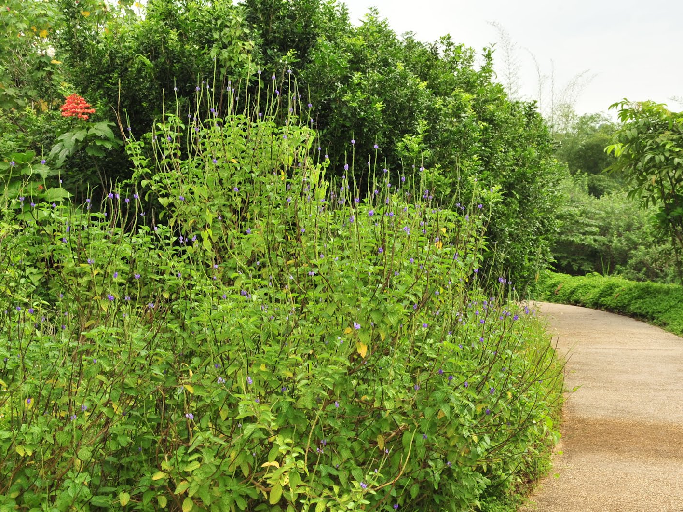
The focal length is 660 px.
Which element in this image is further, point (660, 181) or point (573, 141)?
point (573, 141)

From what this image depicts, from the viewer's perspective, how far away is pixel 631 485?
4.09 metres

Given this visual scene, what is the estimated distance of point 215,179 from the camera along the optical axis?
4.00m

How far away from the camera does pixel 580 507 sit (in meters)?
3.76

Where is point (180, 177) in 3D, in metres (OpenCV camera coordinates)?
(-0.99, -0.48, 4.01)

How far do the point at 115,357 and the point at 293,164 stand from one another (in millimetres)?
1839

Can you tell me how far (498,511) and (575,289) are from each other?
1324cm

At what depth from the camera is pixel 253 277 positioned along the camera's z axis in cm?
430

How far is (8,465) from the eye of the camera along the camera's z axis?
2512 mm

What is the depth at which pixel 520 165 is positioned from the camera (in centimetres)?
935

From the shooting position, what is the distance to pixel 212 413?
2.78 meters

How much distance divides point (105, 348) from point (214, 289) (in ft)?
1.80

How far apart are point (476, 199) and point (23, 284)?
155 inches

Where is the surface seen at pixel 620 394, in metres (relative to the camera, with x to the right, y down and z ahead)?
(2.63, 1.31, 6.22)

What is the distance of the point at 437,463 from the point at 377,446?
1.01 ft

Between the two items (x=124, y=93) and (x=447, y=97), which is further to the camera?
(x=447, y=97)

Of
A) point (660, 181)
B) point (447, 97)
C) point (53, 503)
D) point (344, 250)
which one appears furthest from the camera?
point (660, 181)

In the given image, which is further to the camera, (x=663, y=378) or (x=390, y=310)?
(x=663, y=378)

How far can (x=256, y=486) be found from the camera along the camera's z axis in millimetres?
2681

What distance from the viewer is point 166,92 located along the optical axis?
6.06 metres

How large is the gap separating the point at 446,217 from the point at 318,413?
2093mm

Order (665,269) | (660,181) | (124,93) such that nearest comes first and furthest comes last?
(124,93) < (660,181) < (665,269)

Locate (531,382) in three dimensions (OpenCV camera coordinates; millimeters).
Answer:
(1073, 714, 3717)
